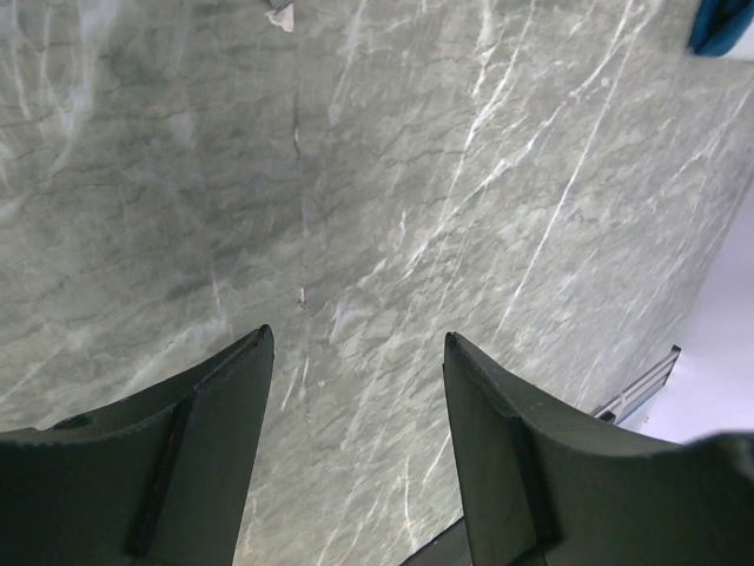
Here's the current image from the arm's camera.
left or right of the jaws: the blue cloth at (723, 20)
right
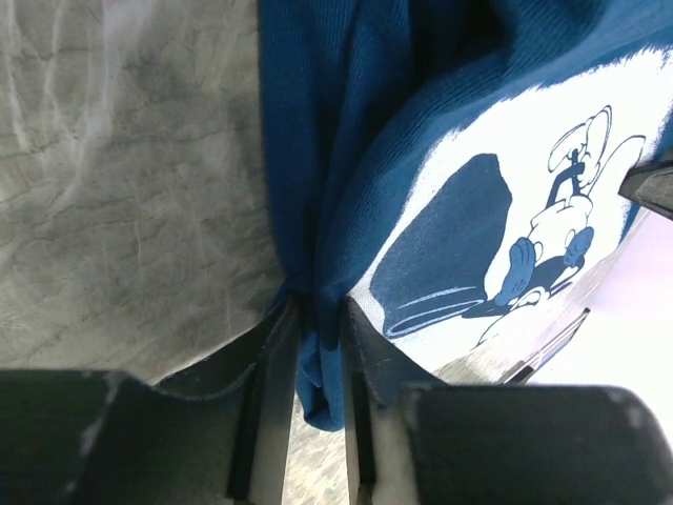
left or right of the jaws: the blue cloth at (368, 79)
right
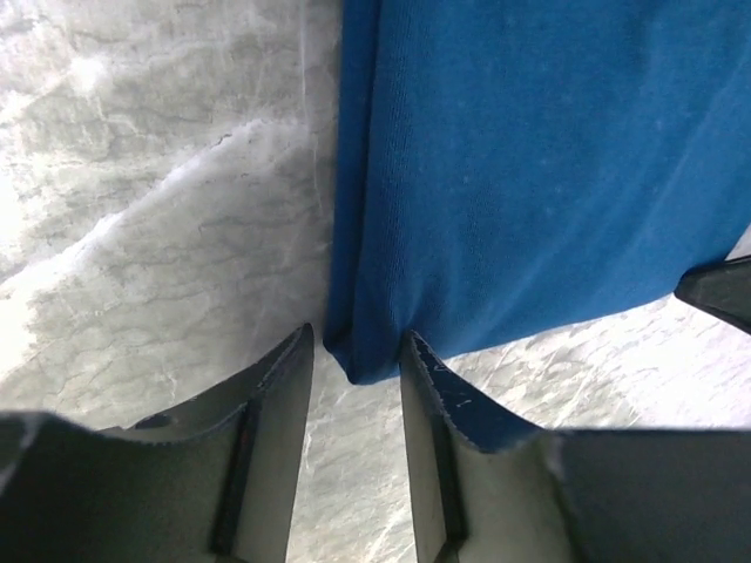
left or right of the jaws: the blue cloth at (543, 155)
right
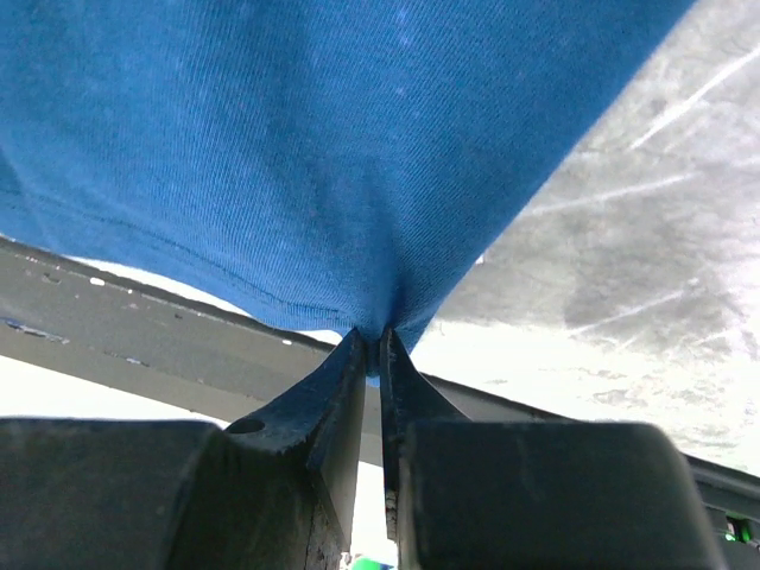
left or right of the jaws: the blue cloth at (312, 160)
left
